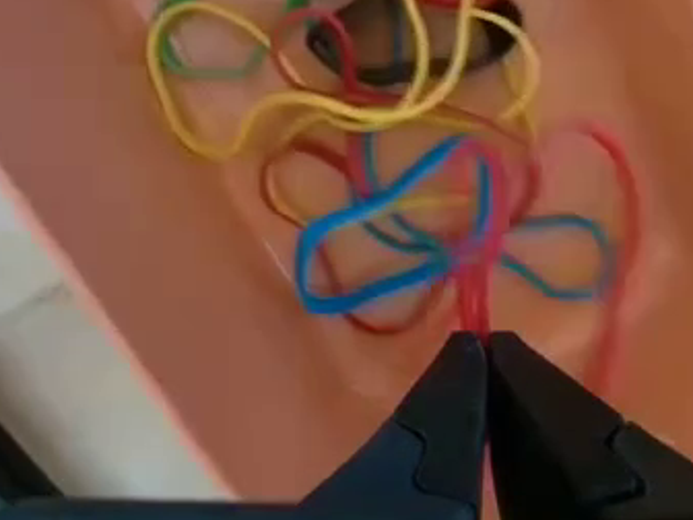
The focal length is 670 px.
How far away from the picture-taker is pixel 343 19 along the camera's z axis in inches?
7.02

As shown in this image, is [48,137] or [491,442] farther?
[48,137]

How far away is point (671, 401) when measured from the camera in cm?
17.4

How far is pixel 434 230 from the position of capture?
0.669 feet

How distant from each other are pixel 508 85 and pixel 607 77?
31 millimetres

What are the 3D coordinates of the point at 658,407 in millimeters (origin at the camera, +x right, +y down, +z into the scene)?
(85, 40, 175)

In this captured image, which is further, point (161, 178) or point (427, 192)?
point (427, 192)

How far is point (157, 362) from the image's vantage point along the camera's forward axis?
141mm

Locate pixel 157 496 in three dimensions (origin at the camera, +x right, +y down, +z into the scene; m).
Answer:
(-0.067, 0.085, 0.248)

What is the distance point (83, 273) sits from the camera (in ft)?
0.438

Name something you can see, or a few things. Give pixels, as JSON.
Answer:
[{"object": "red rubber band", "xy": [471, 261]}]

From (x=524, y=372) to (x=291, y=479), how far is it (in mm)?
93

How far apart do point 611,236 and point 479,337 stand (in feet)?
0.405

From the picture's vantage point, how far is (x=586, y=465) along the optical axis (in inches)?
2.47

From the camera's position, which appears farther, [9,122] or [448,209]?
[448,209]

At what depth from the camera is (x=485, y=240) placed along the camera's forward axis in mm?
202

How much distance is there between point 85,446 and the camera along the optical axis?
0.242 m

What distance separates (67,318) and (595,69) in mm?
183
